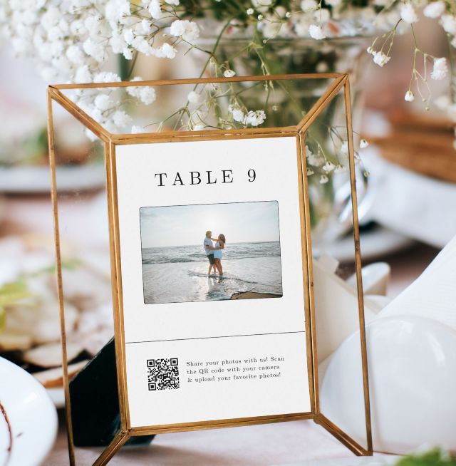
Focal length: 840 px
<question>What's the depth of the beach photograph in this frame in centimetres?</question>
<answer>Around 47.1 centimeters</answer>
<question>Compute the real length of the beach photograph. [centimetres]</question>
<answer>Around 7.7 centimeters</answer>
